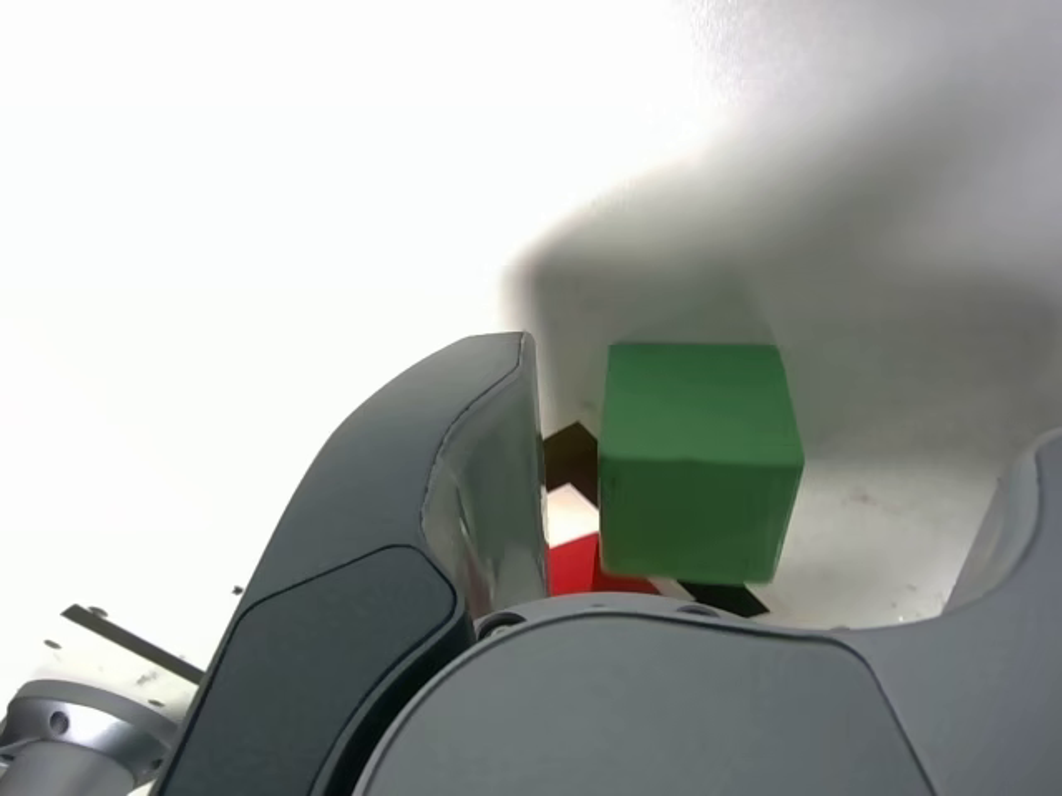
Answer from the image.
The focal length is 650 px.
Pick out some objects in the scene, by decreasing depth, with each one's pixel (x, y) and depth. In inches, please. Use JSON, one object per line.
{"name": "red block", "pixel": [574, 567], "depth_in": 8.0}
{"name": "green cube", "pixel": [701, 470], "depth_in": 5.0}

